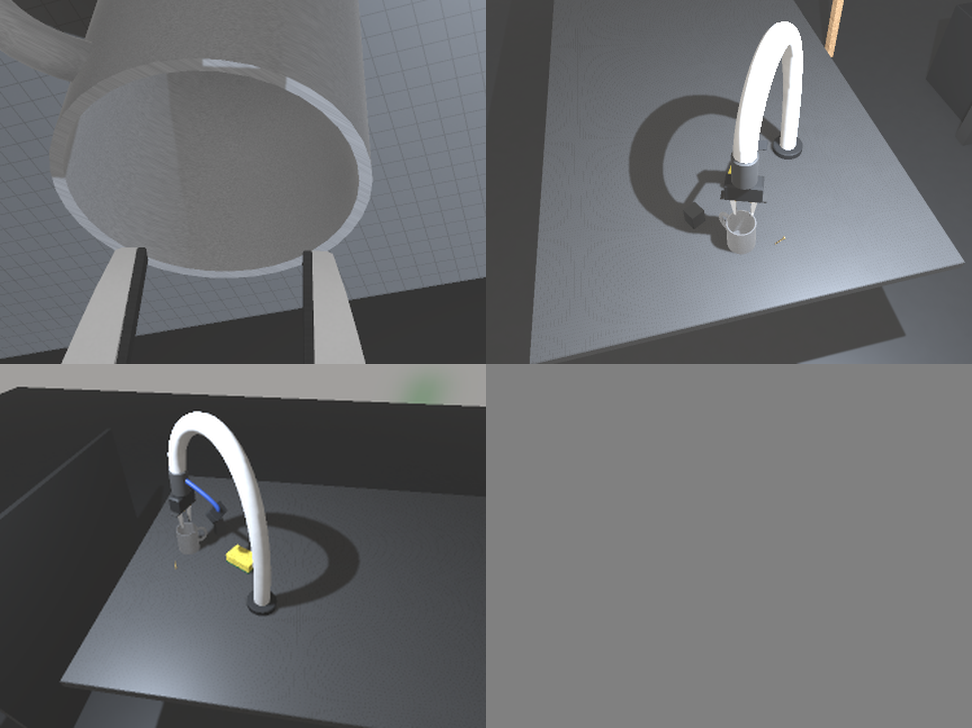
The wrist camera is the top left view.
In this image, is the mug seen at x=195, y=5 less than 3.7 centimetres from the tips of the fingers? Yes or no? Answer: No
